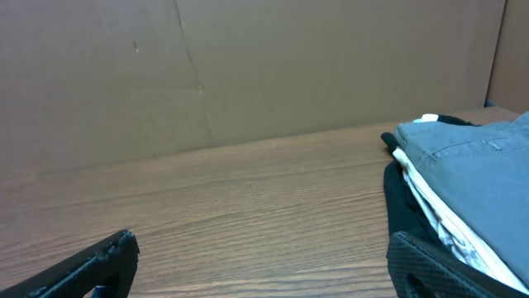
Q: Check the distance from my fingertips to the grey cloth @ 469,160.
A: approximately 33.0 cm
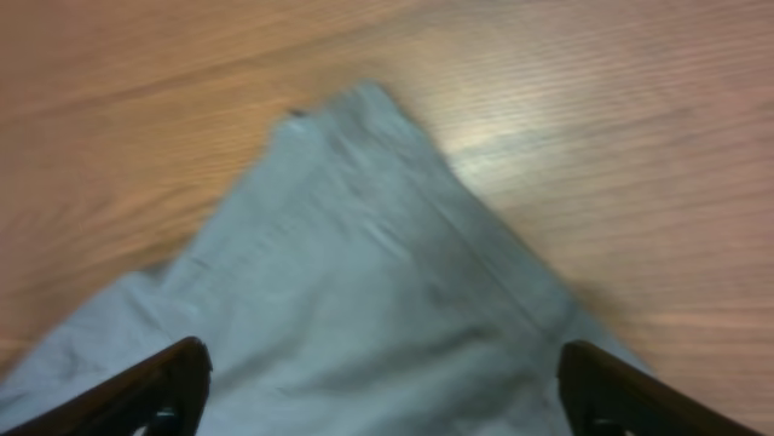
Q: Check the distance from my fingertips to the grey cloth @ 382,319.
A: approximately 19.7 cm
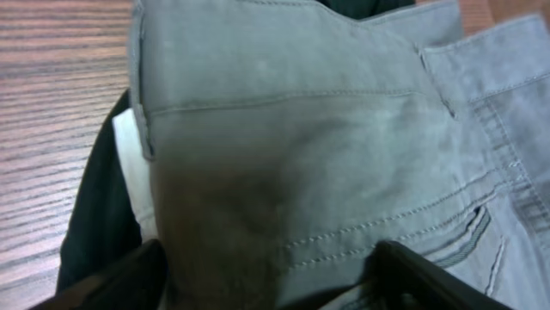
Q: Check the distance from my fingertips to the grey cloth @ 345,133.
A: approximately 4.9 cm
